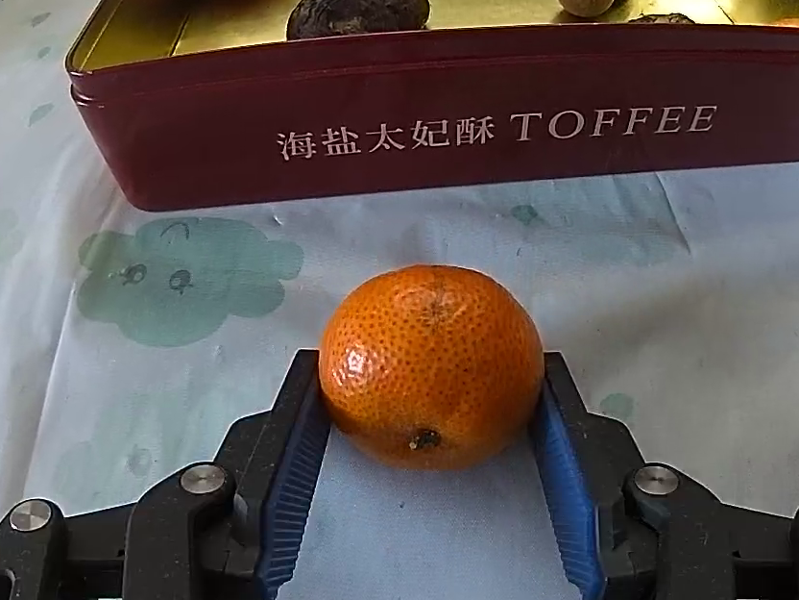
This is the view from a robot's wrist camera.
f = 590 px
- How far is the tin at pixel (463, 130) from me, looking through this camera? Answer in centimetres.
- About 15 centimetres.
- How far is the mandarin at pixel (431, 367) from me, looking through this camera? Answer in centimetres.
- About 10 centimetres.
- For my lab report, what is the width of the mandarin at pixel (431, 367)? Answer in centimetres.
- About 4 centimetres.
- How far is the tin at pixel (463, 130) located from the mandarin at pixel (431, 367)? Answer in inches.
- About 3 inches.
